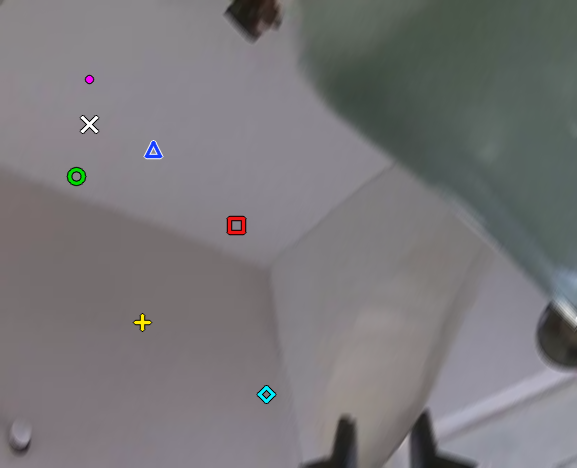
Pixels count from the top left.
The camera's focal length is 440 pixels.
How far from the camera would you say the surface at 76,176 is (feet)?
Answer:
about 8.3 feet
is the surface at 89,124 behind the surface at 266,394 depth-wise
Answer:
nope
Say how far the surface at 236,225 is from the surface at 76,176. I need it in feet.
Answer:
about 3.8 feet
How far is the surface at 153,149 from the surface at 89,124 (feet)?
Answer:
about 1.4 feet
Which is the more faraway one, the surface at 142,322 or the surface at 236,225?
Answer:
the surface at 236,225
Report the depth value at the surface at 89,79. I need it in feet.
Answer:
about 6.7 feet
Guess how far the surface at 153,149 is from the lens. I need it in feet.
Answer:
about 8.1 feet
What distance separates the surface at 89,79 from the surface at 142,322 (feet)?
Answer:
about 4.5 feet
